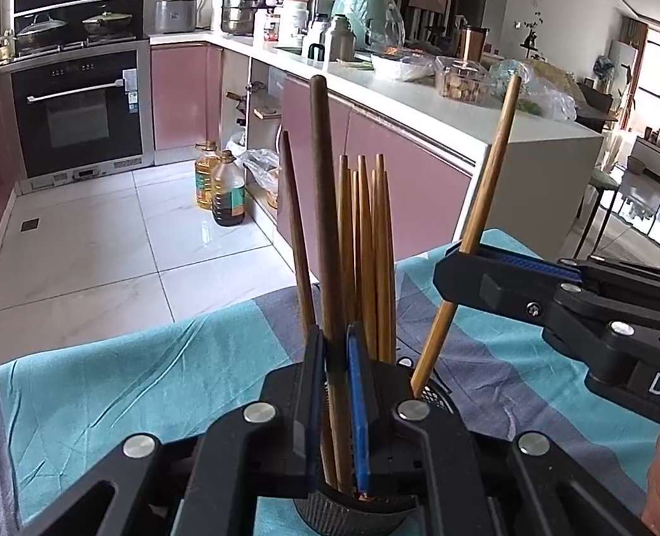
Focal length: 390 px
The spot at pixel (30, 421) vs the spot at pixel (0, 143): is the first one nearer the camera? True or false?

True

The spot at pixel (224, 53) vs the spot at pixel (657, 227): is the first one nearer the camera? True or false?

True

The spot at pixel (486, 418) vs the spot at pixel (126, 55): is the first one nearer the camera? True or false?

True

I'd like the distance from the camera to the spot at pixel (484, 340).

1.1 feet

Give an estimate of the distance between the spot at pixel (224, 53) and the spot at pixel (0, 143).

4.2 feet

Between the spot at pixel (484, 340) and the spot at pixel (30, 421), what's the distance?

1.3 feet

